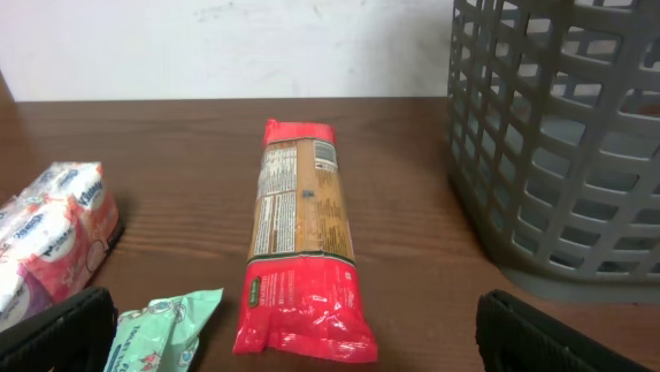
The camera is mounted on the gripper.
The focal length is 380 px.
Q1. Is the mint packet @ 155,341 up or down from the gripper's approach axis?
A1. Down.

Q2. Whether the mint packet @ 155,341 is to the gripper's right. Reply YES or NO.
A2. NO.

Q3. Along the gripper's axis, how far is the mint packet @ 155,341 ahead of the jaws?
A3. 0.078 metres.

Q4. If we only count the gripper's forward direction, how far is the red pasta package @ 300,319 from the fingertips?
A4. 0.108 metres.

